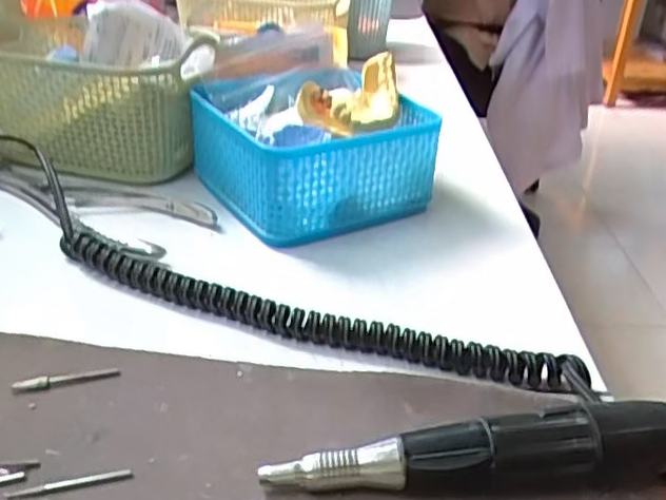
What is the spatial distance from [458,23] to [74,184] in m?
1.384

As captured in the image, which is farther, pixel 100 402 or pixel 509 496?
pixel 100 402

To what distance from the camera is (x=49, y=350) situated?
0.316m

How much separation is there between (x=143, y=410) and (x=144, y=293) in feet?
0.285

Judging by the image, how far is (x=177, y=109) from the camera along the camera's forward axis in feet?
1.503

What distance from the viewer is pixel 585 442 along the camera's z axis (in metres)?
0.250

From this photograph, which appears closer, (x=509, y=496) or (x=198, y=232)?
(x=509, y=496)

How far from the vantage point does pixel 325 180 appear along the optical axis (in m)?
0.405

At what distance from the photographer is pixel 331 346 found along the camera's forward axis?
0.333 m

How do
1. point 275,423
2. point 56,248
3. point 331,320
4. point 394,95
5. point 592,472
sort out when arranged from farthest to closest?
point 394,95 → point 56,248 → point 331,320 → point 275,423 → point 592,472

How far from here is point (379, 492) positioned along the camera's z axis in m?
0.253

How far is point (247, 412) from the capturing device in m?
0.292

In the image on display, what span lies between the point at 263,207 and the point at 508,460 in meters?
0.212

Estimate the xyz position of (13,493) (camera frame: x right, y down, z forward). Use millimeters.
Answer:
(-115, 88, 250)

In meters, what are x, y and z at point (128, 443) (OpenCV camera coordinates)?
(-0.080, 0.076, 0.272)

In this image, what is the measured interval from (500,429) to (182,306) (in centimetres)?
17.6

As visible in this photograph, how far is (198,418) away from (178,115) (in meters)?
0.240

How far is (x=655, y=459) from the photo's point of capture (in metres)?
0.255

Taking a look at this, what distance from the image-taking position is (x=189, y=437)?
0.277 meters

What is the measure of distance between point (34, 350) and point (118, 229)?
0.123 metres

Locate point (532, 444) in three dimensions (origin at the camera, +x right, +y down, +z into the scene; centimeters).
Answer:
(7.2, 7.0, 24.9)

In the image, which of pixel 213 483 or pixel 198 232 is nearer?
pixel 213 483

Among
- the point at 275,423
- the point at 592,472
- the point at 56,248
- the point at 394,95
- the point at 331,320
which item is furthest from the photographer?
the point at 394,95
